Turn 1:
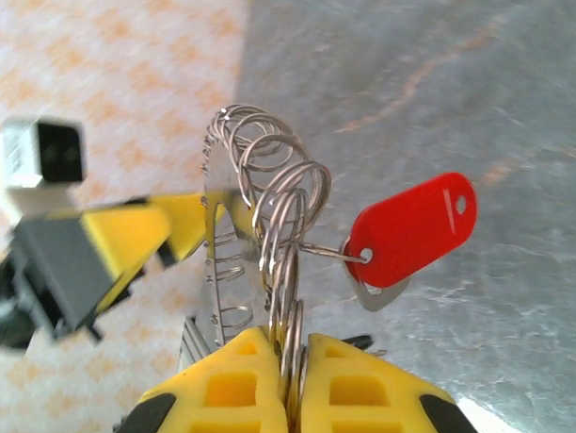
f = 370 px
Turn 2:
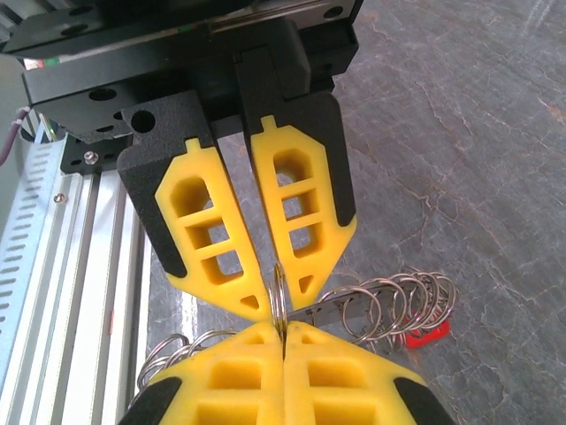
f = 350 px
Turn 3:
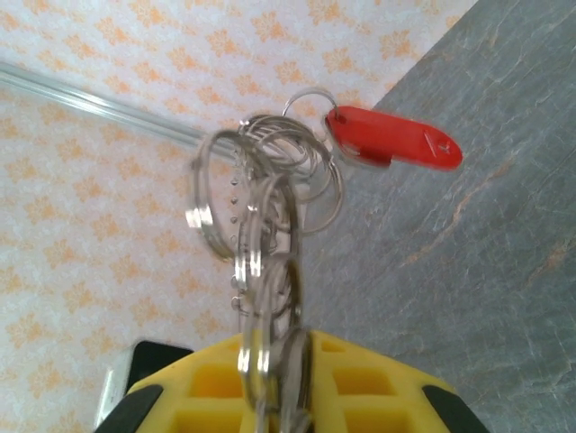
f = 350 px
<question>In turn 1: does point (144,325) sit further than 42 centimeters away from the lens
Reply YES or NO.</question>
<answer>YES</answer>
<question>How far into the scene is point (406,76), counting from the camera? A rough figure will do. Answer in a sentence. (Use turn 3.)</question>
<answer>Point (406,76) has a depth from the camera of 55 centimeters.</answer>
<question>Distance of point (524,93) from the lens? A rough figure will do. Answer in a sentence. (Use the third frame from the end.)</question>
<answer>The distance from the camera to point (524,93) is 22 centimeters.</answer>
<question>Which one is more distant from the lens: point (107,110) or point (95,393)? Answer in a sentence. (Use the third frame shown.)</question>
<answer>Comparing how far point (107,110) and point (95,393) are from the camera, the farther is point (107,110).</answer>
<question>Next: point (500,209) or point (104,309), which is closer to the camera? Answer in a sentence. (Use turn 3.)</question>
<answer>Comparing point (500,209) with point (104,309), the nearer to the camera is point (500,209).</answer>
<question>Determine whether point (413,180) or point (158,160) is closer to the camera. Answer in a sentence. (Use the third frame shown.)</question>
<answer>When point (413,180) and point (158,160) are compared by distance to the camera, the closer is point (413,180).</answer>
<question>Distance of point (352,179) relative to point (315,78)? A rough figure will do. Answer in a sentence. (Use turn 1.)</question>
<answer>The segment joining point (315,78) and point (352,179) has a length of 16 centimeters.</answer>
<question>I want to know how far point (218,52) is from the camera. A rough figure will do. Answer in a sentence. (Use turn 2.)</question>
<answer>Looking through the camera, point (218,52) is about 9 centimeters away.</answer>
